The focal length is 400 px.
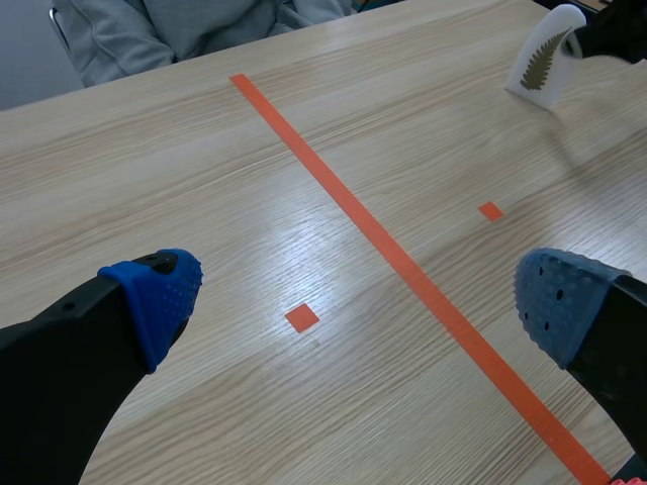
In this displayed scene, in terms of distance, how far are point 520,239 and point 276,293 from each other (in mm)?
218

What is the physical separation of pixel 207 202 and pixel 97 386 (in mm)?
299

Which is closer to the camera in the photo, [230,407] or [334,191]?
[230,407]

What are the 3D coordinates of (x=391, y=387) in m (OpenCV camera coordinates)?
(0.045, 0.096, 0.276)

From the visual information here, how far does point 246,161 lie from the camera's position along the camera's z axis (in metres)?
0.391

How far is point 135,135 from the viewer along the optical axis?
404 millimetres

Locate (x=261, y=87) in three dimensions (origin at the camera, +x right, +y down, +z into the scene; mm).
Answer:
(-75, -187, 455)

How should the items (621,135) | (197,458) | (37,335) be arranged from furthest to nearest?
(621,135), (197,458), (37,335)

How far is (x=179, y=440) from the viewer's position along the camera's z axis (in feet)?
0.828

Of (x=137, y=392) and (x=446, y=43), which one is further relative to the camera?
(x=446, y=43)

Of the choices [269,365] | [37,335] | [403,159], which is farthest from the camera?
[403,159]

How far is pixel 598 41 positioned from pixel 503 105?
0.104m

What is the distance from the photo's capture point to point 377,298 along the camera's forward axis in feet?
1.029

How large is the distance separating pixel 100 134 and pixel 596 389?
1.493ft

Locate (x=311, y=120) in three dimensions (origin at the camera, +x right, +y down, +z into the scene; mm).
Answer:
(-16, -139, 427)

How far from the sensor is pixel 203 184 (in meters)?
0.372

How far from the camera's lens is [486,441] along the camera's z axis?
260 mm

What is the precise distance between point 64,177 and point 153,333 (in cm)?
35.7

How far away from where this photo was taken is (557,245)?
1.147 feet

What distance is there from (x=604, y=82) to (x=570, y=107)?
0.079 m

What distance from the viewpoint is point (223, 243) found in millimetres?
337

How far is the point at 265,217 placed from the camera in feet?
1.160
